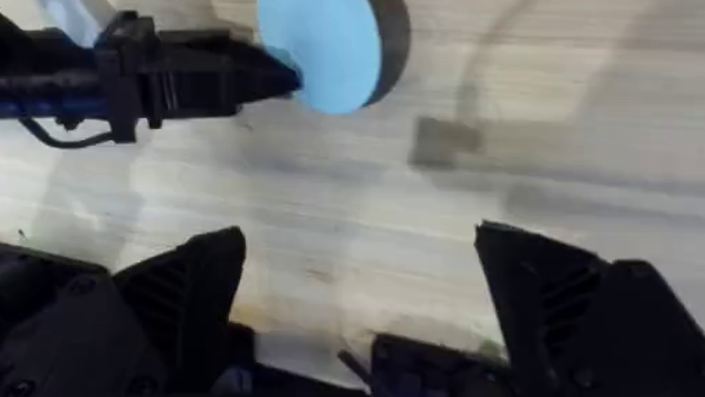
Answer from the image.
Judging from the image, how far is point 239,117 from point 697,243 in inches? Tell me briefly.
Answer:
It comes to 13.7 inches.
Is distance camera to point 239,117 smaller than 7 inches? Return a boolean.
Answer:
false
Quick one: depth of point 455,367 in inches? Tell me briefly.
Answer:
It's 16.3 inches away.
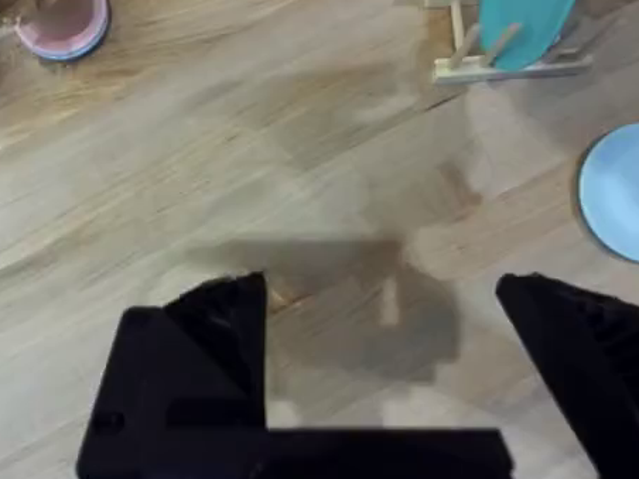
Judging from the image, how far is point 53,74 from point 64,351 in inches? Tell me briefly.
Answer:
It comes to 9.2 inches.
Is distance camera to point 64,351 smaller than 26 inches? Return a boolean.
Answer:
true
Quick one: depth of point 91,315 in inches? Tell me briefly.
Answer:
It's 15.7 inches away.
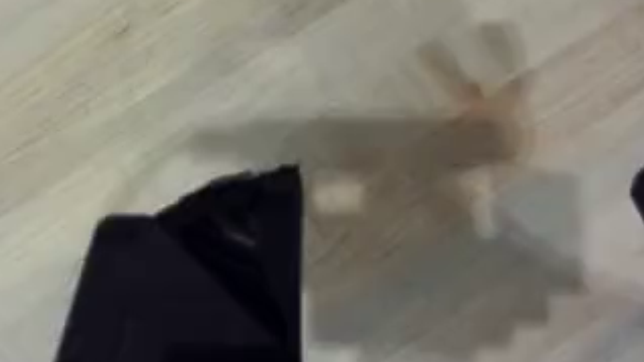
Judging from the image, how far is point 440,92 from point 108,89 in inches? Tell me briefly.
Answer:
It comes to 7.5 inches.
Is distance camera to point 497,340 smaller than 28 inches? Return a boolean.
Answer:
true
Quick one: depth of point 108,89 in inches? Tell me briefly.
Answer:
It's 16.5 inches away.
